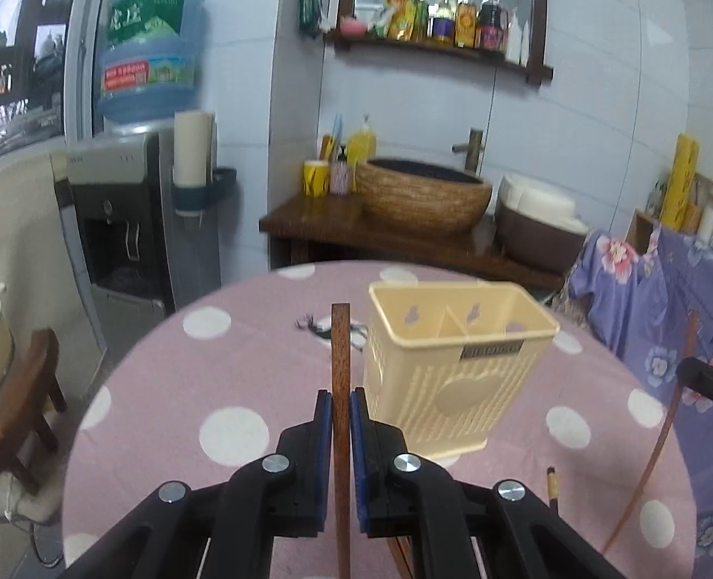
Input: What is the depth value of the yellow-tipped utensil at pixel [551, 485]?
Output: 10.0 in
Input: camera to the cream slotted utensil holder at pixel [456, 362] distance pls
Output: 8.2 in
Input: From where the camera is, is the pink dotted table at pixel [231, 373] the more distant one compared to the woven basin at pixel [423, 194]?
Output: No
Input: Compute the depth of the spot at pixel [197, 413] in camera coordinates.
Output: 11.8 in
